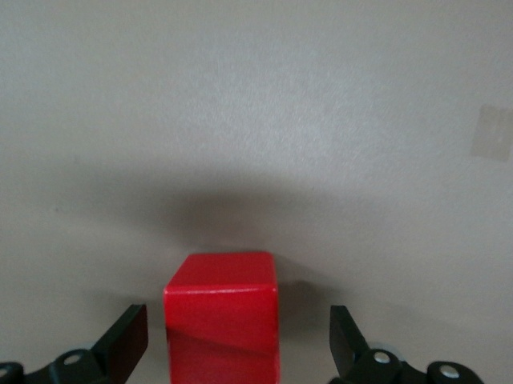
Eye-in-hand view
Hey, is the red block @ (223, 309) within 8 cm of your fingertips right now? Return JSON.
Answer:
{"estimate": true}
